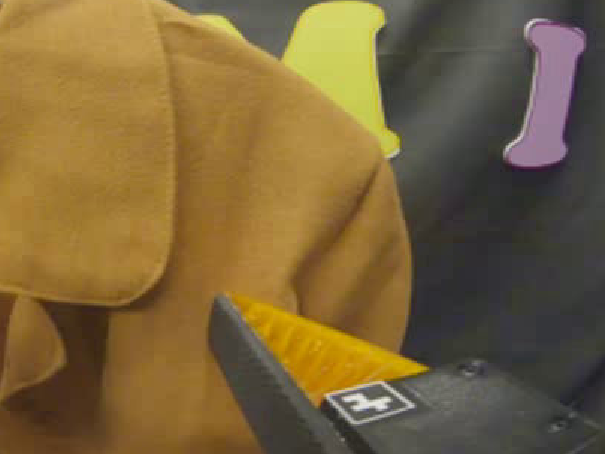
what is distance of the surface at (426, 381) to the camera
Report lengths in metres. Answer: 0.099 m
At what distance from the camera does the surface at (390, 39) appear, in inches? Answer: 23.1 in
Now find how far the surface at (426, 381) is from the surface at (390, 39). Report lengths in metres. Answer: 0.596 m
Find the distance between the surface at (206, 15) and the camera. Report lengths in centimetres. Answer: 56.3 cm
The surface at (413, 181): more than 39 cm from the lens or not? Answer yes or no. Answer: Yes
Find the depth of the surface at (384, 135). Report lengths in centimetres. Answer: 63.2 cm
